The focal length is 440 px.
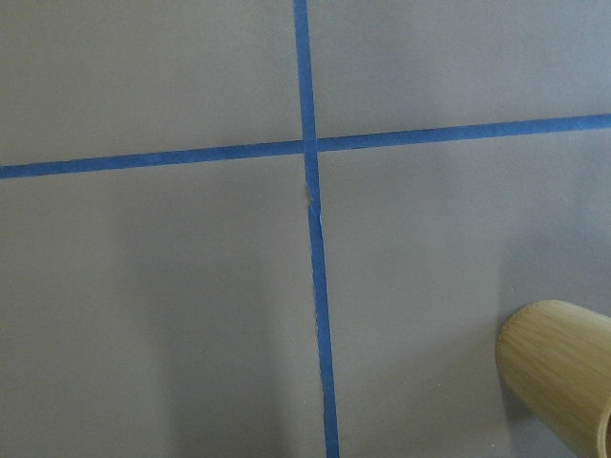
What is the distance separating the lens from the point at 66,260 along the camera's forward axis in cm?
34.3

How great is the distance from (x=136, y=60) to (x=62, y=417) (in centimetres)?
28.5

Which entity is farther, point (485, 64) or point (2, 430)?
point (2, 430)

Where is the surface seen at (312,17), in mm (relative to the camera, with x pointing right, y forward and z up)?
(4, 332, 158)

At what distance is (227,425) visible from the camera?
34.2cm

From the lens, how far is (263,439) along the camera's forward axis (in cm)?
34.1

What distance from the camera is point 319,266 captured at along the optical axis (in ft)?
1.10

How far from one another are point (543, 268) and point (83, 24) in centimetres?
39.6

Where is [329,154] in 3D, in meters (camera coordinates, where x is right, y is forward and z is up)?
(0.017, 0.334, 0.056)

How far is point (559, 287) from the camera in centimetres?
33.0

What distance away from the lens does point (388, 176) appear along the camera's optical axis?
333 mm

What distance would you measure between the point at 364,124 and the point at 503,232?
132 mm

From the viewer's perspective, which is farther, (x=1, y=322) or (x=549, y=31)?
(x=1, y=322)

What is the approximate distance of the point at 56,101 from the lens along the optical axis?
340 mm

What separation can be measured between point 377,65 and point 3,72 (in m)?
0.29

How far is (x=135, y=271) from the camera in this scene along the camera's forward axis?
1.121 ft

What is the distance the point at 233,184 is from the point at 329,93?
0.330 ft

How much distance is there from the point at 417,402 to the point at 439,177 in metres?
0.17

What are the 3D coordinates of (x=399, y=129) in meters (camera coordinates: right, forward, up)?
(0.070, 0.332, 0.074)

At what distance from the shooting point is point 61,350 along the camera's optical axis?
34.5 centimetres
